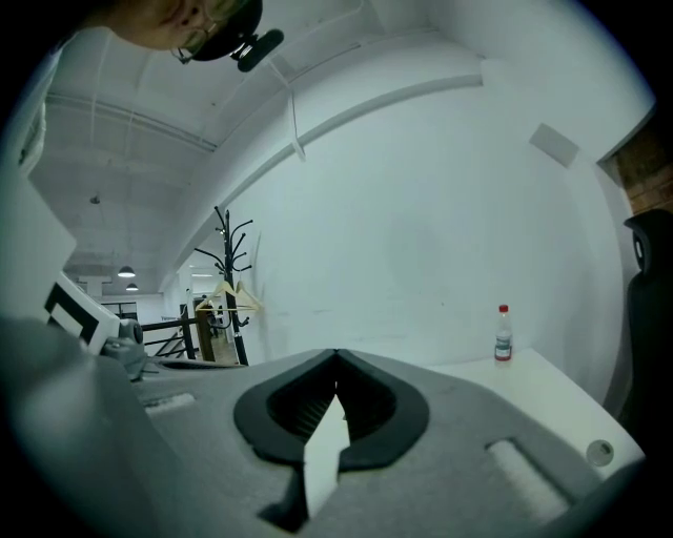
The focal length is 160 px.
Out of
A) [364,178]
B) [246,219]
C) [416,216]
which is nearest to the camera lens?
[416,216]

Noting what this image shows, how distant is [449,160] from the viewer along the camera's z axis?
22.10 inches

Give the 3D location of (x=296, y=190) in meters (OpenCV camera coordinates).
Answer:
(-0.273, -0.500, 0.971)

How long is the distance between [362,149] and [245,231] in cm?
108.5

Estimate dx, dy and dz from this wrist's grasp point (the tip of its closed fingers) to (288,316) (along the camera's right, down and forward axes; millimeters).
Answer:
(-298, 259, 838)

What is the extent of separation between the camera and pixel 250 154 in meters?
1.219

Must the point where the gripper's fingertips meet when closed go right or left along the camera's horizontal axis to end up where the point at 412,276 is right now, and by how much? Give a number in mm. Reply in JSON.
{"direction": "right", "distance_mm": 324}

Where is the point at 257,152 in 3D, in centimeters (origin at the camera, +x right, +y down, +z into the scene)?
(-72.7, -103.1, 116.9)

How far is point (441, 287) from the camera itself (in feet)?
1.900

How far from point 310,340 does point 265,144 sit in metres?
1.589

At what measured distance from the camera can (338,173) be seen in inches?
32.65

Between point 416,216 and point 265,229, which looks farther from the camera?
point 265,229

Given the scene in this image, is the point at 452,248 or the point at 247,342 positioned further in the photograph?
the point at 247,342

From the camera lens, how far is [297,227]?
0.943 m

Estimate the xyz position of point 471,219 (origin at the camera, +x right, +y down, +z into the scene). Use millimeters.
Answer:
(551, -196, 527)

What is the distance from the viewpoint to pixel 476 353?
0.477 meters

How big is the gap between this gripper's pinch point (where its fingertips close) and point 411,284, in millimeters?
619

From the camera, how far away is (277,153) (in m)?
1.016

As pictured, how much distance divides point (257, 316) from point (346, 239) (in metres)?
0.890

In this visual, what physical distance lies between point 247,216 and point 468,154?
1.546m

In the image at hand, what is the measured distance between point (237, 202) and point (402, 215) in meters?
1.501

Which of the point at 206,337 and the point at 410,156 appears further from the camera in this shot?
the point at 206,337

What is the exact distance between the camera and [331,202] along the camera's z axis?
0.837m

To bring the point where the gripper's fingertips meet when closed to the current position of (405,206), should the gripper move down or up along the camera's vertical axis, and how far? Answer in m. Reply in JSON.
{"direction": "up", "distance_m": 0.324}

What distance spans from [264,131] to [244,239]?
3.474 ft

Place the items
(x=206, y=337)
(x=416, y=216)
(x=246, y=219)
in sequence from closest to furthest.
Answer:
1. (x=416, y=216)
2. (x=246, y=219)
3. (x=206, y=337)

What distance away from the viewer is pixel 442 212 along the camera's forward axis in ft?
1.920
